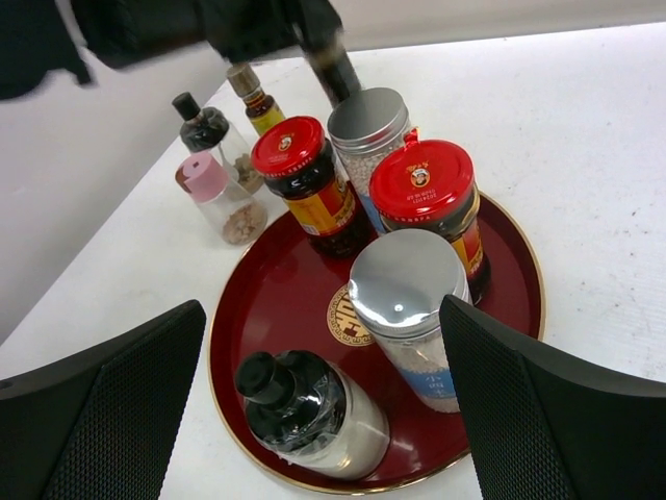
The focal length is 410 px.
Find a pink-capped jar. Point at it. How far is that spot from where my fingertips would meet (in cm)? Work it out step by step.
Where the fingertips would meet: pixel (320, 306), depth ≈ 14.9 cm
Pink-capped jar: pixel (230, 208), depth ≈ 46.3 cm
Ahead = object depth − fingertip depth = 46.3 − 14.9 = 31.4 cm
Right of the fingertips ≈ -11.3 cm
Down from the fingertips ≈ -7.0 cm
Distance = √(ahead² + right² + down²) = √(31.4² + (-11.3)² + (-7.0)²) = 34.1 cm
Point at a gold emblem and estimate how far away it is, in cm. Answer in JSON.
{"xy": [346, 327], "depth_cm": 37.3}
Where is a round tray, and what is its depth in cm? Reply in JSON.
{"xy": [285, 301], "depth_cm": 41.9}
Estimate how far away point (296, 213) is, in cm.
37.0
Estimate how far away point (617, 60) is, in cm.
43.4
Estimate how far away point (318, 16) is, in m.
0.32
